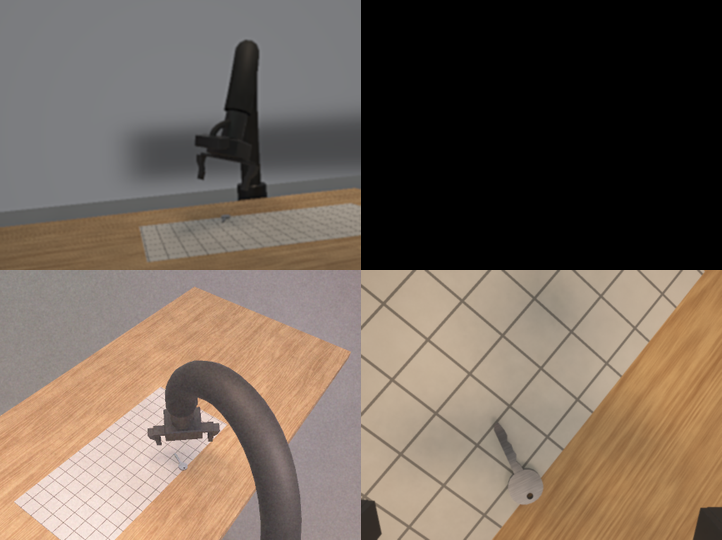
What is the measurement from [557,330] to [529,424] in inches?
2.41

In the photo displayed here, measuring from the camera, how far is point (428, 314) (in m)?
0.143

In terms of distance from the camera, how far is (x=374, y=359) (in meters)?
0.140

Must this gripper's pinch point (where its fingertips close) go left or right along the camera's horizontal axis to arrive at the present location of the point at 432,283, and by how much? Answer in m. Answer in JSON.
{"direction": "left", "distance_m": 0.061}

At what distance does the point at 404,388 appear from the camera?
14.2 centimetres

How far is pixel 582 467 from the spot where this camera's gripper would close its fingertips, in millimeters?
84

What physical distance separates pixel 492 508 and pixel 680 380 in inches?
5.85

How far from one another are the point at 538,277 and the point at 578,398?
79 mm

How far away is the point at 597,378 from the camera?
0.523 feet

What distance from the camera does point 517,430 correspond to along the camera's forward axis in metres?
0.152

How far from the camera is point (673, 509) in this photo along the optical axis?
170 millimetres

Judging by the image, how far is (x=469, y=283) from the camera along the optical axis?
146 millimetres

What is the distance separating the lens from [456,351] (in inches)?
5.75

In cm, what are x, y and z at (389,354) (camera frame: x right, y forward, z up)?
(-8.6, 14.1, 2.9)

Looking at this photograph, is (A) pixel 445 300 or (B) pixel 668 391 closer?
(A) pixel 445 300

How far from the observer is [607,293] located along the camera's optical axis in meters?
0.159

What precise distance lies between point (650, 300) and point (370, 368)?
0.176m

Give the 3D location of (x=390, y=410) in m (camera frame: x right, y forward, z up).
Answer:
(-0.086, 0.141, -0.003)

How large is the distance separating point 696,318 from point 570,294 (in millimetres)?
89

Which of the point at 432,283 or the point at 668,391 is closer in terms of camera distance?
the point at 432,283

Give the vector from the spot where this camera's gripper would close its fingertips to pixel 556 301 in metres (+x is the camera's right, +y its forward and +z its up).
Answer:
(0.011, 0.074, 0.102)

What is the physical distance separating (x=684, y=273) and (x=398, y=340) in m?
0.187

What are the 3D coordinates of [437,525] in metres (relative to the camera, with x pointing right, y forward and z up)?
(-0.061, 0.147, -0.071)
